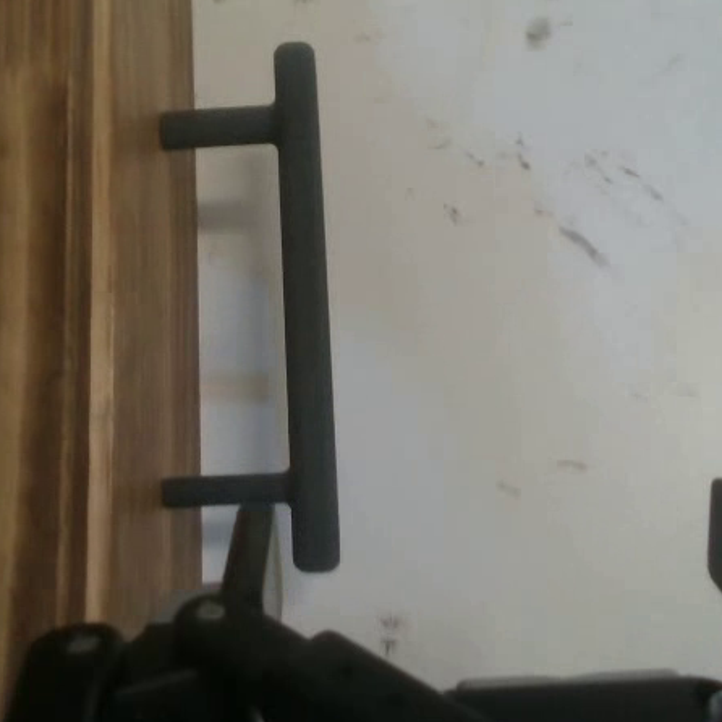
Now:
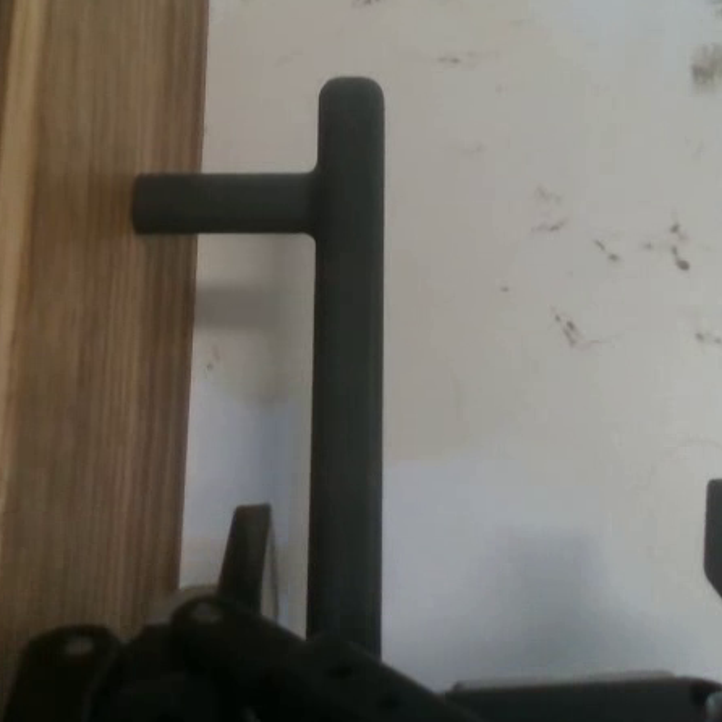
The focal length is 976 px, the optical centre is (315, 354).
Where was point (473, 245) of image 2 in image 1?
[386, 162]
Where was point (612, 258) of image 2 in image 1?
[479, 164]
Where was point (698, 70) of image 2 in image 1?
[530, 35]
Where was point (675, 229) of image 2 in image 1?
[520, 142]
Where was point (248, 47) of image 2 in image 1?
[221, 37]
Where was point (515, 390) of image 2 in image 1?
[419, 256]
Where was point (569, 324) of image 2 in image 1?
[452, 209]
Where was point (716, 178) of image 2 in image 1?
[545, 107]
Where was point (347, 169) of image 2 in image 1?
[294, 100]
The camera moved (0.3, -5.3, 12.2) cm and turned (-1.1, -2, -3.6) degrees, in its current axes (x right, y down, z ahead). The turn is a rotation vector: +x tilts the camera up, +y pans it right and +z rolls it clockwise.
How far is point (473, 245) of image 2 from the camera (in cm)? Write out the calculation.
Match in image 1: (386, 162)
Lens distortion: small
With the camera's turn undone = (386, 162) rotated by (1.1, 2, 3.6) degrees = (433, 148)
Disparity in y = 148 − 245 = -97 px
Pixels from centre = 148 − 354 = -206 px
Depth = (focal length × move down − pixels from centre × move ahead) ÷ disparity = (976 × (-5.3) − (-206) × 12.2) ÷ (-97) = (-5172.8 − (-2513.2)) ÷ (-97) = -2659.6 ÷ (-97) = 27.4 cm
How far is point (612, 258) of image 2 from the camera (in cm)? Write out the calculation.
Match in image 1: (479, 164)
Lens distortion: small
With the camera's turn undone = (479, 164) rotated by (1.1, 2, 3.6) degrees = (527, 155)
Disparity in y = 155 − 258 = -103 px
Pixels from centre = 155 − 354 = -199 px
Depth = (focal length × move down − pixels from centre × move ahead) ÷ disparity = (976 × (-5.3) − (-199) × 12.2) ÷ (-103) = (-5172.8 − (-2427.8)) ÷ (-103) = -2745 ÷ (-103) = 26.7 cm
